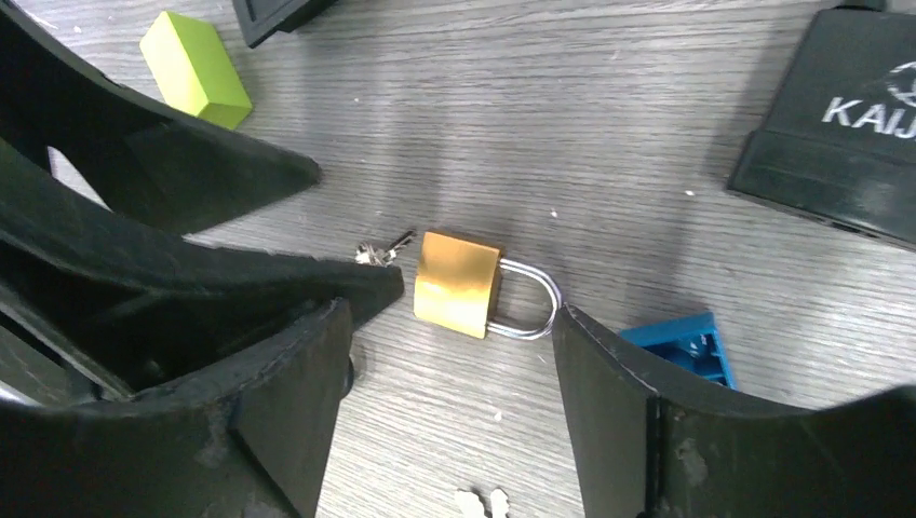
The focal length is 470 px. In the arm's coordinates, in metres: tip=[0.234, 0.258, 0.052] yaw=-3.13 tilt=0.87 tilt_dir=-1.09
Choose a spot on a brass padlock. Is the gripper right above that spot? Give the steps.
Brass padlock: at (456, 288)
Going straight down, the gripper lands at: (485, 298)
Offset right in the image ≈ -0.011 m
Offset up in the image ≈ 0.002 m
Image right, in the arm's axes = (cos(yaw), sin(yaw)) = (cos(-3.13), sin(-3.13)) = (-1.000, -0.012)
Image up, in the arm's axes = (-sin(yaw), cos(yaw)) = (0.012, -1.000)
Move = offset right · image right + offset up · image up = -0.011 · (-1.000, -0.012) + 0.002 · (0.012, -1.000) = (0.011, -0.002) m
New position = tip + move = (0.234, 0.258) + (0.011, -0.002) = (0.245, 0.256) m
Distance to move = √(0.011² + (-0.002)²) = 0.011 m
Lined up (within 0.02 m)? 0.011 < 0.02, so yes
